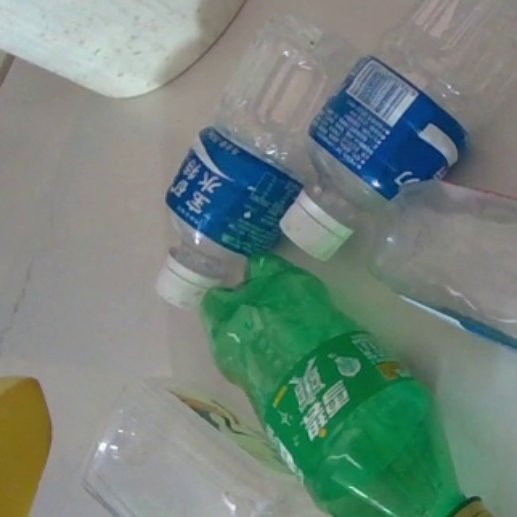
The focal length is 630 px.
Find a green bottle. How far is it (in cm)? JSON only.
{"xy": [350, 423], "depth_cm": 22.8}
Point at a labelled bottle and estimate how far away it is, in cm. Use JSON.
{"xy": [244, 170], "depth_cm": 30.8}
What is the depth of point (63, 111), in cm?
53.9
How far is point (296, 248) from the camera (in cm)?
34.4
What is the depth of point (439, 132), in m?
0.268
